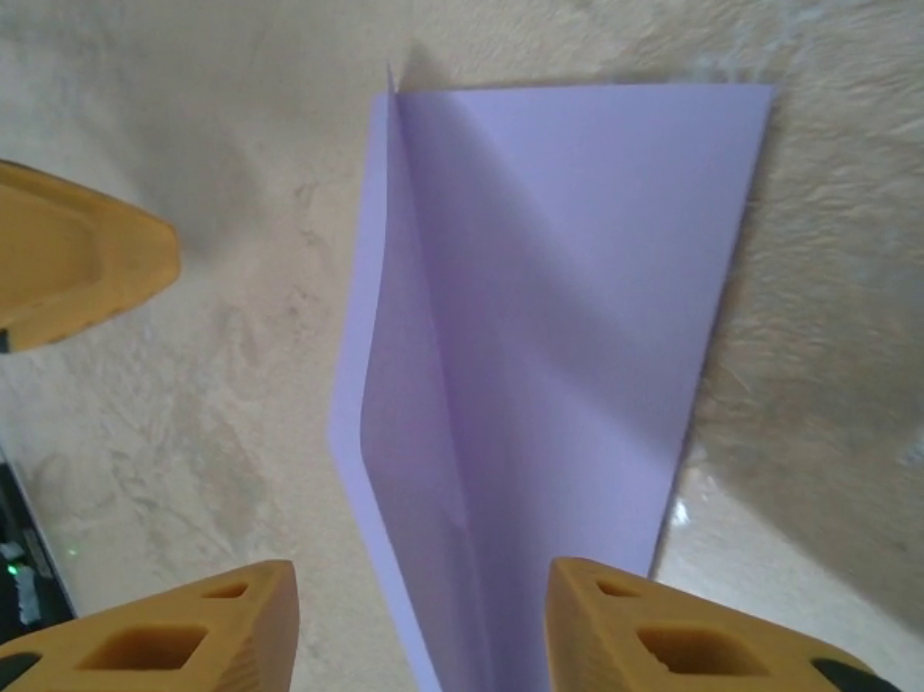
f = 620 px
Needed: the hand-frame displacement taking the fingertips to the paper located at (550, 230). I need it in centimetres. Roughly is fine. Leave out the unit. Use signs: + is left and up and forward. [-3, 4, 6]
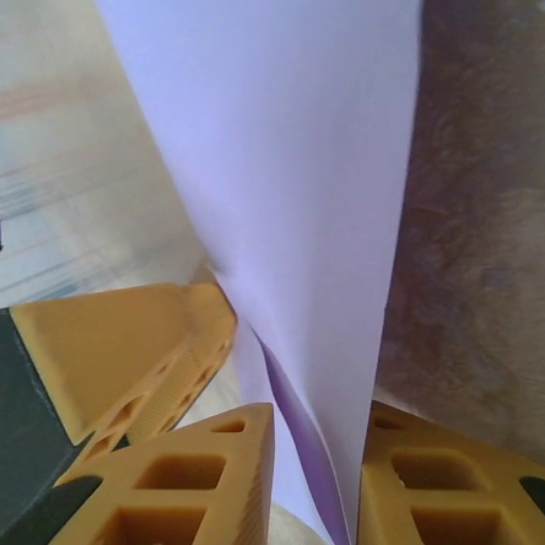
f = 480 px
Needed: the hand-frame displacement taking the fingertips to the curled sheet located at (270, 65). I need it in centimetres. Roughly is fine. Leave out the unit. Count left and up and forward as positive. [1, 6, 2]
